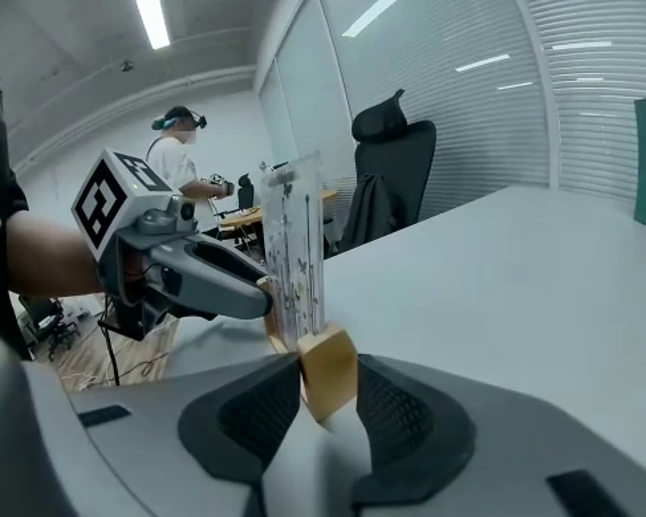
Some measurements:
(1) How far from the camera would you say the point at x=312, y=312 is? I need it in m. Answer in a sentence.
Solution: The point at x=312, y=312 lies at roughly 0.106 m from the camera.
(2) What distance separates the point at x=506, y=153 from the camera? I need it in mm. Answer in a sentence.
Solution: Looking through the camera, the point at x=506, y=153 is about 513 mm away.
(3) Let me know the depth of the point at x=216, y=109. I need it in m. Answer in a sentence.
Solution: The estimated depth of the point at x=216, y=109 from the camera is 2.571 m.
